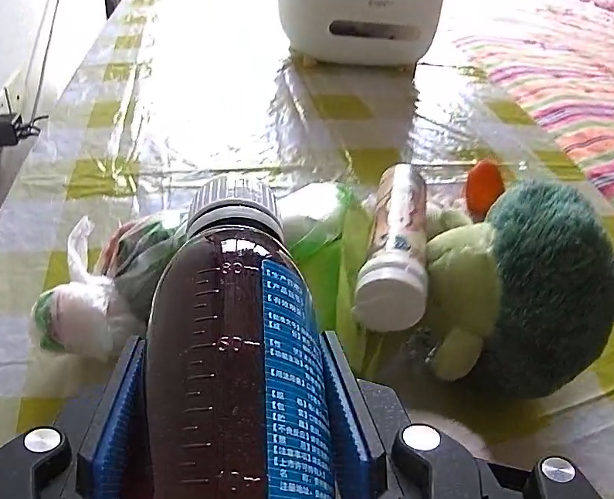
How far away from the viewer does the spot at pixel (x=202, y=224) sit?

12.7 centimeters.

How far away does the spot at pixel (x=307, y=324) sit from the point where this was shot?

10.8 centimeters.

Camera-to-spot at pixel (x=442, y=232) range?

24.3 centimeters.

